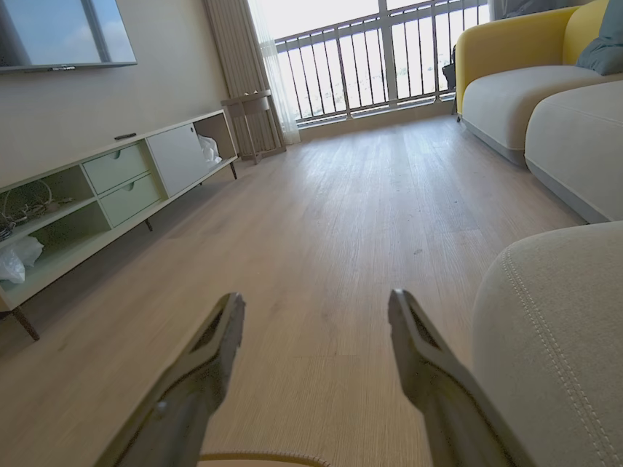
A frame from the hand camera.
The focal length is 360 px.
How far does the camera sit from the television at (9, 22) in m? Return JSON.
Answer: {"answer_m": 1.39}
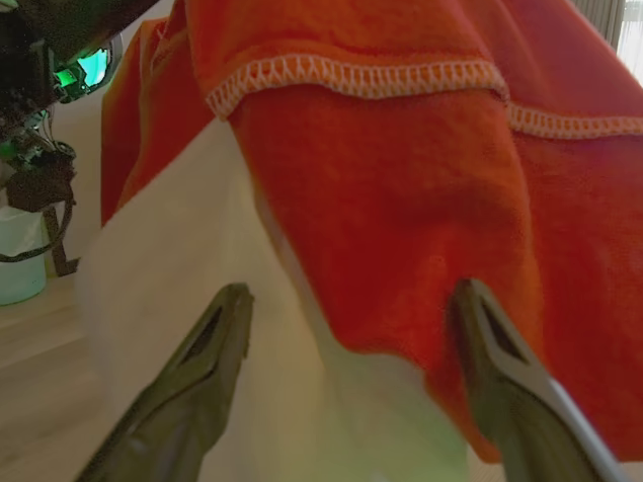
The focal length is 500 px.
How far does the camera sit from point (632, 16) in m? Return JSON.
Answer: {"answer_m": 2.76}
